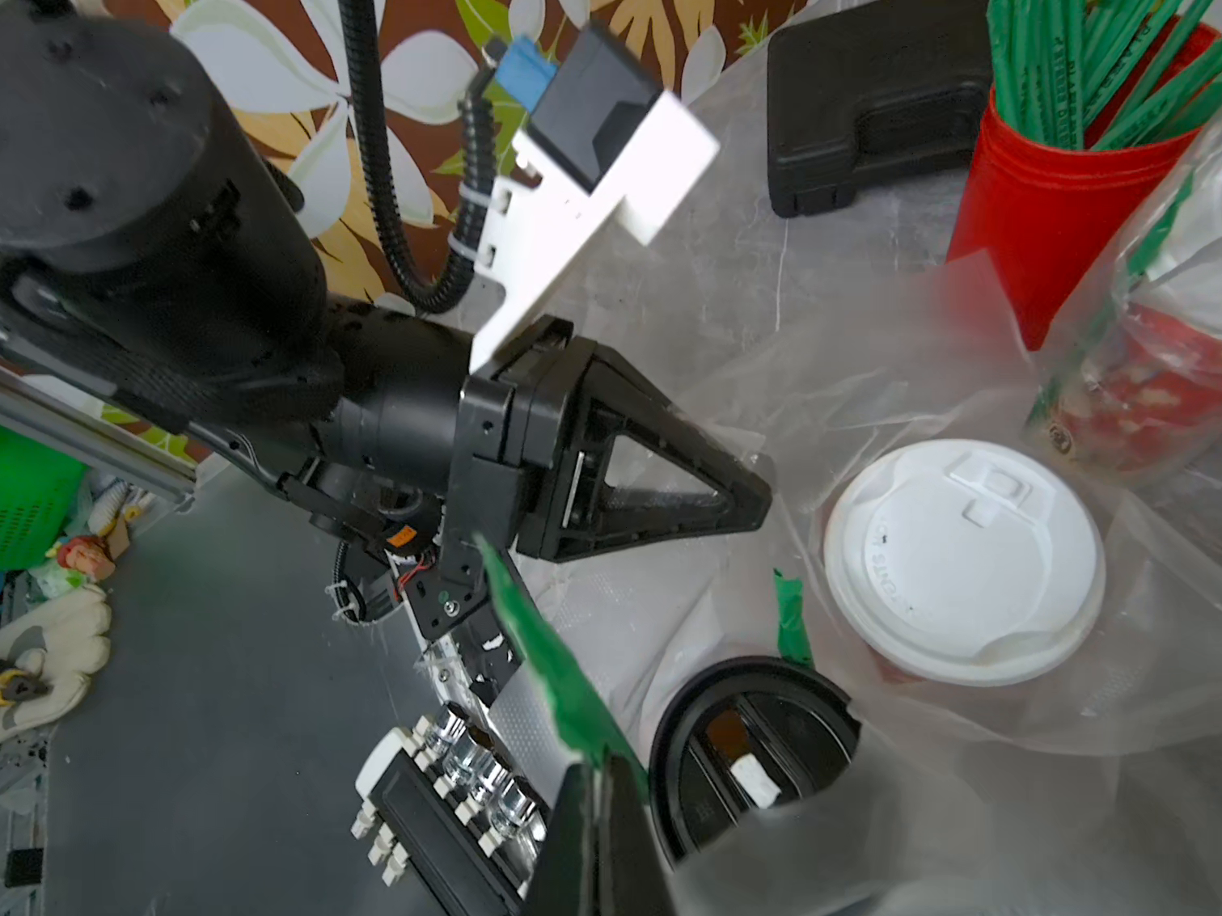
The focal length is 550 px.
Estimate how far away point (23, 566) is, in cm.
66.7
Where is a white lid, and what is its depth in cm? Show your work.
Position in the image: (960, 543)
Edges: (952, 682), (976, 440)
Size in the image = sqrt((976 - 952)^2 + (682 - 440)^2) = 243 px
True size: about 8.5 cm
Depth = focal length * true size / size in the image = 550 * 8.5 / 243 = 19.2 cm
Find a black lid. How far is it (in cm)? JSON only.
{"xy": [766, 709], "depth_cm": 20.5}
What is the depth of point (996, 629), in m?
0.186
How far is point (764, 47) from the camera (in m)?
0.641
